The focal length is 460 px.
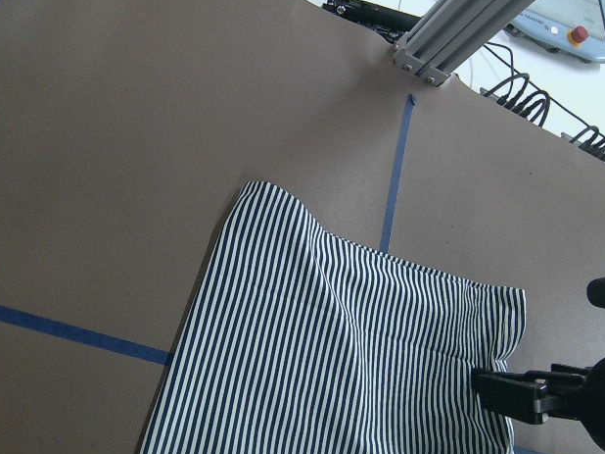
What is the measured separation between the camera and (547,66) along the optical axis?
0.79 m

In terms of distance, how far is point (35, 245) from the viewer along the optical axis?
1.102ft

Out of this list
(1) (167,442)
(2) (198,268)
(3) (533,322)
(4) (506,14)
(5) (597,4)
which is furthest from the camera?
(5) (597,4)

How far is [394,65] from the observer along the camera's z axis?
52.9 cm

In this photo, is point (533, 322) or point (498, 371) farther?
point (533, 322)

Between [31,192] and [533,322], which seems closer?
[31,192]

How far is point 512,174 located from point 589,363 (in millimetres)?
235

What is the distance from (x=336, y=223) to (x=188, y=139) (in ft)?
0.52

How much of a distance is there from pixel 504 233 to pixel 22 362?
1.586 ft

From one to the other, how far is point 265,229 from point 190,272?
0.07m

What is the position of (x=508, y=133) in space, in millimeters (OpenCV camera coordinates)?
(261, -118, 576)

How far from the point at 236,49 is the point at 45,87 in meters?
0.18

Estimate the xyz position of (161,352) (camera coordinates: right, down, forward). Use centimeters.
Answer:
(-10.8, 9.6, 34.8)

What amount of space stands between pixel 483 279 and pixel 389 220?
0.416 ft

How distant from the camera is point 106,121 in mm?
383

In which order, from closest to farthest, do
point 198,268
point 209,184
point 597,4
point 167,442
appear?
point 167,442
point 198,268
point 209,184
point 597,4

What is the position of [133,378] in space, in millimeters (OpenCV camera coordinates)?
(-125, 111, 336)

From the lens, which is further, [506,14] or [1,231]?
[506,14]

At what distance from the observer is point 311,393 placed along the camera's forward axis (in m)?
0.38

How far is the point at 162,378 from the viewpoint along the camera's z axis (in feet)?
1.13

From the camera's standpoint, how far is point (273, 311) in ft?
1.28

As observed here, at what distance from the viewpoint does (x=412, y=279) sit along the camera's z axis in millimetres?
454

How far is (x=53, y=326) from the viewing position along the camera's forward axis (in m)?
0.33
